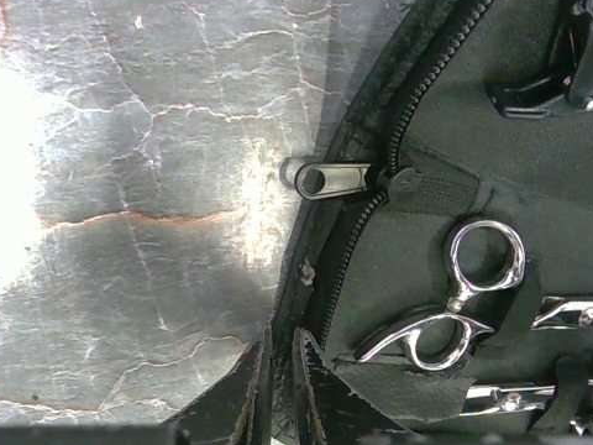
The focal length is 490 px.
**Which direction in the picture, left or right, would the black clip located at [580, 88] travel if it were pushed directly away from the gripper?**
right

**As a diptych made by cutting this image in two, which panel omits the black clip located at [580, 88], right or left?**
left

